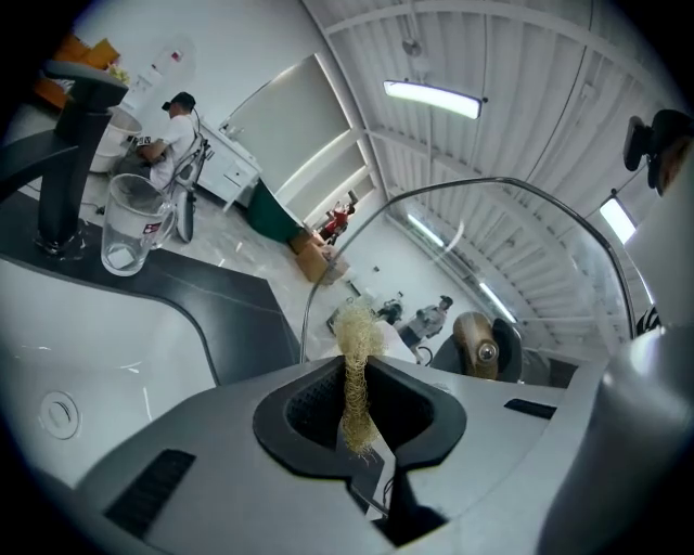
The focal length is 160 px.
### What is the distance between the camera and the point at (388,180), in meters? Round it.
3.84 meters

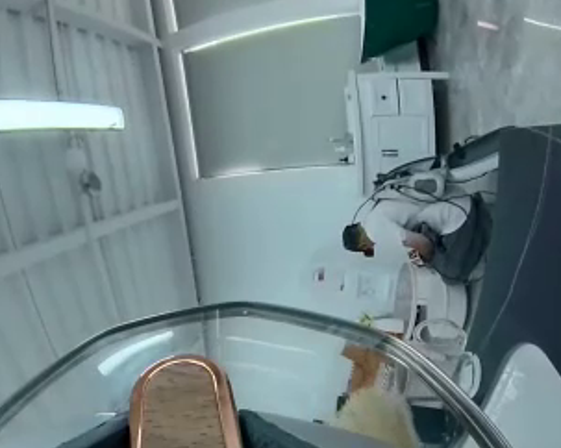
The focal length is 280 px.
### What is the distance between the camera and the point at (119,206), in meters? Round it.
2.40 meters

